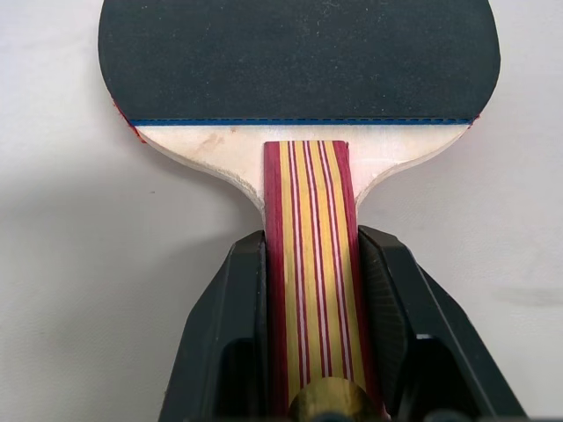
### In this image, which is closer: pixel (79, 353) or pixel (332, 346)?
Pixel (332, 346).

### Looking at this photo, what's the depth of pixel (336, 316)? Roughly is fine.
8 cm.

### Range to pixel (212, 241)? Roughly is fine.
12 cm.

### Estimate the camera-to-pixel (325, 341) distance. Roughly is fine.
7 cm.

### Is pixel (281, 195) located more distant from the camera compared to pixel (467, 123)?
No.

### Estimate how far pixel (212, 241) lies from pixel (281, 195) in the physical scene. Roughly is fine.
4 cm.

